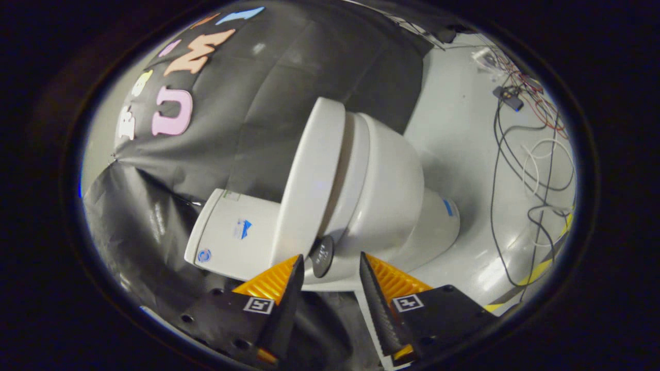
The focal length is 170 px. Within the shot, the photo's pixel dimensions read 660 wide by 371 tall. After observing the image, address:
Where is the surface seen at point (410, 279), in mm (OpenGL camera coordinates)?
(50, -65, -88)

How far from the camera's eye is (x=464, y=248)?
1.011ft

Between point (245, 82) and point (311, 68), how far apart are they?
10.84 inches

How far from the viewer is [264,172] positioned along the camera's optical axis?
716mm

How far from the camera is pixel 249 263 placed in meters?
0.40

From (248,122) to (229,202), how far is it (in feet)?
1.23

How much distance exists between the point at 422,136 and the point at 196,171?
3.478ft

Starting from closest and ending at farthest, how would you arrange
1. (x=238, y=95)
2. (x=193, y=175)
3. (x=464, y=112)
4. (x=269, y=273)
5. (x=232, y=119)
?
(x=269, y=273), (x=464, y=112), (x=238, y=95), (x=232, y=119), (x=193, y=175)

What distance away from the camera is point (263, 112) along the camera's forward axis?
56.3 cm

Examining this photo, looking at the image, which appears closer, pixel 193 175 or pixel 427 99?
pixel 427 99

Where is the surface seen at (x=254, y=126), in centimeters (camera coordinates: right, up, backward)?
(-32.4, 31.0, -59.2)

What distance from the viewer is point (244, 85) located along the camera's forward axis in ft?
1.55

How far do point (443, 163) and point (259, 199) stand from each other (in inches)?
25.70

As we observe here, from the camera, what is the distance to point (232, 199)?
20.52 inches

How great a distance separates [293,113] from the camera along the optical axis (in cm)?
58.9

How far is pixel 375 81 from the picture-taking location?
1.781 ft

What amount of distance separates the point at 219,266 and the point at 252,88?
725 millimetres

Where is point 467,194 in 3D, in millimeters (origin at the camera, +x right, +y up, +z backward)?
(361, -7, -351)

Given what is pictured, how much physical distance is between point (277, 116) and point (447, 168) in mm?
654

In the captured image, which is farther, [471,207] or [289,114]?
[289,114]

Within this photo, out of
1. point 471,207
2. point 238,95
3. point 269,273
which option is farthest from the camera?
point 238,95

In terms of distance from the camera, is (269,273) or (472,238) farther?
(472,238)

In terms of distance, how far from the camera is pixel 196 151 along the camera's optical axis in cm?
59.2
